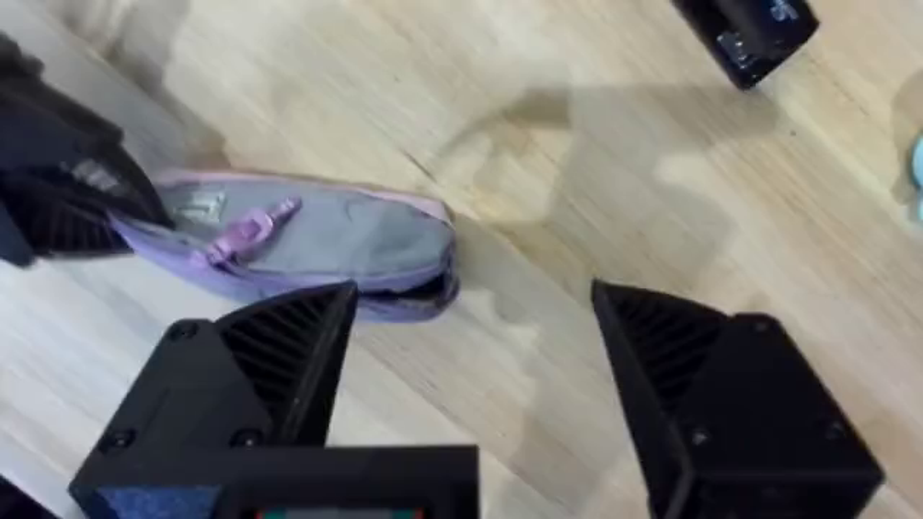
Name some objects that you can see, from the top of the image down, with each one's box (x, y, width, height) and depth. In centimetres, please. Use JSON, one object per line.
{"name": "black plastic object", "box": [674, 0, 145, 89], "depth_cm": 29.2}
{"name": "black plastic object", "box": [0, 33, 170, 232], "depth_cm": 27.1}

